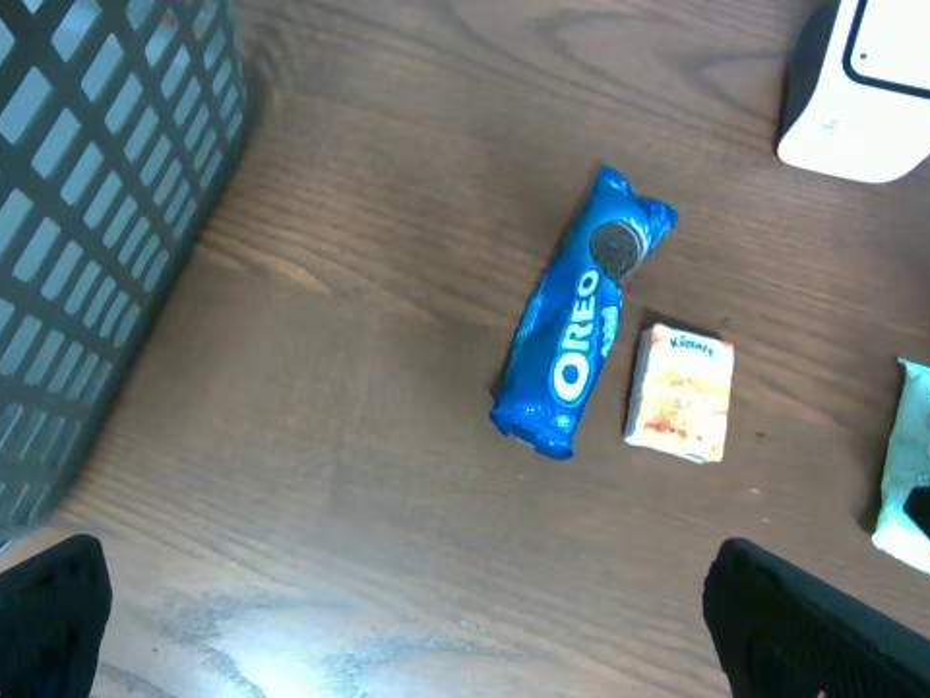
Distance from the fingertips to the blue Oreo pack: 31 cm.
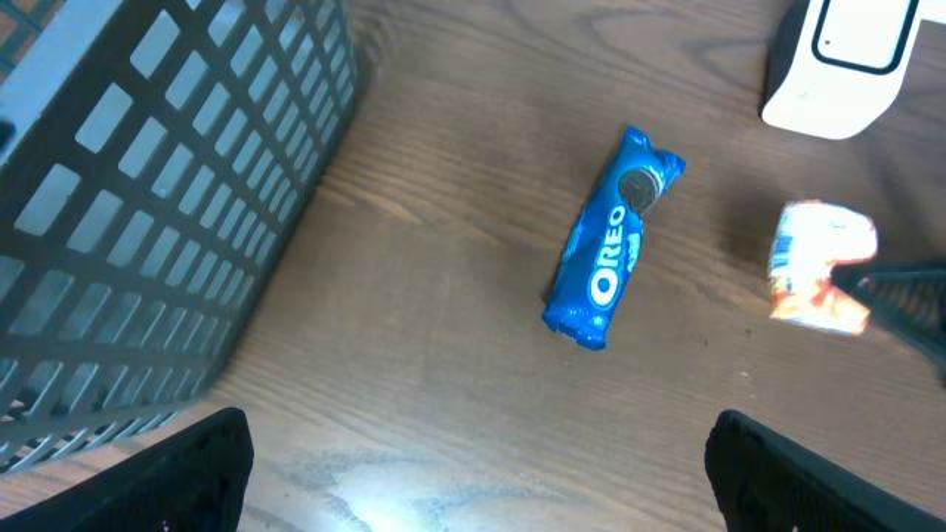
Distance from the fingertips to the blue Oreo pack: 31 cm.
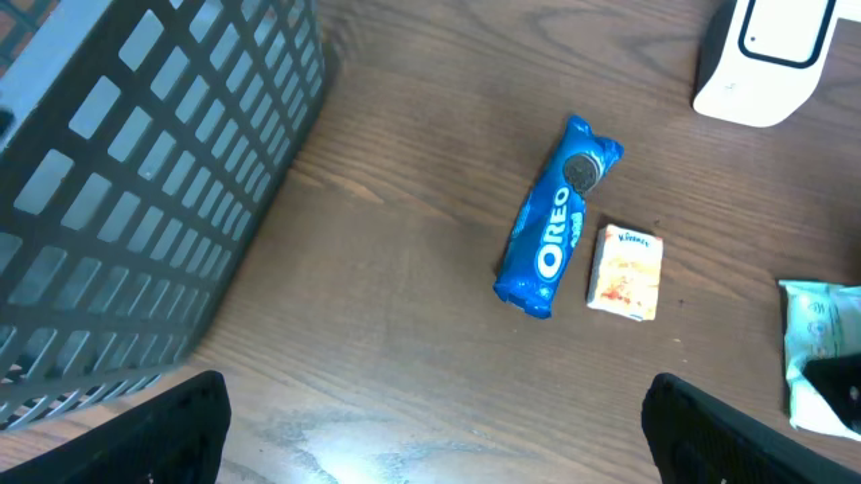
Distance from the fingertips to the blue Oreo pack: 31 cm.
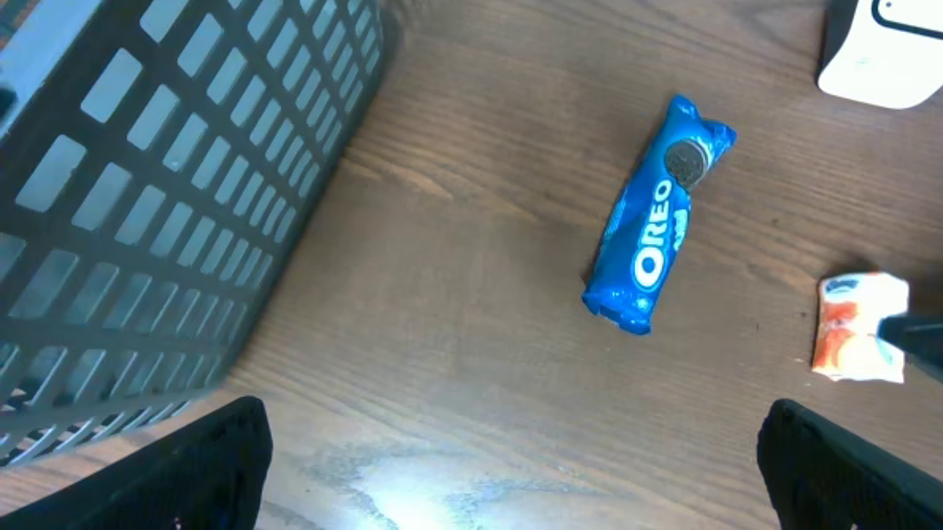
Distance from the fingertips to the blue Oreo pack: 31 cm.
